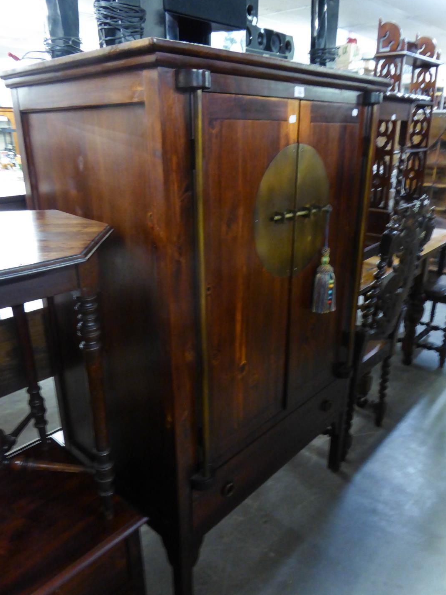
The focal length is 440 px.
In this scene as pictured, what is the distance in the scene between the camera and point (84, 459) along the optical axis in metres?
1.45

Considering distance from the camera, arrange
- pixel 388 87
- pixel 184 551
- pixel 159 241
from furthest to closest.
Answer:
pixel 388 87 > pixel 184 551 > pixel 159 241

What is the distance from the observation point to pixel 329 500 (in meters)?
1.90

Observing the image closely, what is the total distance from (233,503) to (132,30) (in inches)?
51.1

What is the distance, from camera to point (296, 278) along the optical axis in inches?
53.8

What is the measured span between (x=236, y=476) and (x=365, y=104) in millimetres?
1246

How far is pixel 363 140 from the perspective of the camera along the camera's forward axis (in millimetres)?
1506

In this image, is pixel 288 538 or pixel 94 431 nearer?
pixel 94 431

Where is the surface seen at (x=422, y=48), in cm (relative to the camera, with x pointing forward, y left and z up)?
(294, -132, 165)

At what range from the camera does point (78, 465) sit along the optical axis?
1166mm

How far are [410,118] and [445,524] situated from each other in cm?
211

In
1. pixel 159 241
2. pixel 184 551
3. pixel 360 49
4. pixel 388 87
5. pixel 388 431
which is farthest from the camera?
pixel 360 49

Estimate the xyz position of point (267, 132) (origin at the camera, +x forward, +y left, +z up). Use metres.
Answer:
(1.10, -0.11, 0.41)

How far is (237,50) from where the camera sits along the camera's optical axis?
1247mm

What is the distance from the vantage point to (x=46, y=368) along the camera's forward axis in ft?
4.55

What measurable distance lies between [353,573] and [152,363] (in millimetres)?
1158

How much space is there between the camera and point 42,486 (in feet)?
3.90

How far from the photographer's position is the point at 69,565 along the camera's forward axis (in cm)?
98

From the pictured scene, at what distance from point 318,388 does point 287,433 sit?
0.23 metres

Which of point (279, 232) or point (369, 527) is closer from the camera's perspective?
point (279, 232)

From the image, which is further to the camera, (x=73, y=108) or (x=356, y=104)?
(x=356, y=104)

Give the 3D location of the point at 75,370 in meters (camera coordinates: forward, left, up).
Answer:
(1.34, 0.45, -0.22)

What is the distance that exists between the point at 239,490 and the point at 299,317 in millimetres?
567
